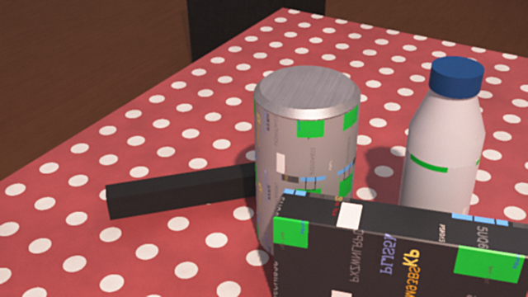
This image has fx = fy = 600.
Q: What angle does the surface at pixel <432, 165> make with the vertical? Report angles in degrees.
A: 1
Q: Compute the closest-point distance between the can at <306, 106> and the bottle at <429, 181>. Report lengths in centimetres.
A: 3.1
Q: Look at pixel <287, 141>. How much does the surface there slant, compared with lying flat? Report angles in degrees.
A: 90
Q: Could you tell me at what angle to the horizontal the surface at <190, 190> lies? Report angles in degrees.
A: 90
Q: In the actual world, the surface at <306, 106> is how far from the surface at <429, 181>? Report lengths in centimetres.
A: 9.3
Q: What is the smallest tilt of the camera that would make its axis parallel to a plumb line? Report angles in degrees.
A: 56
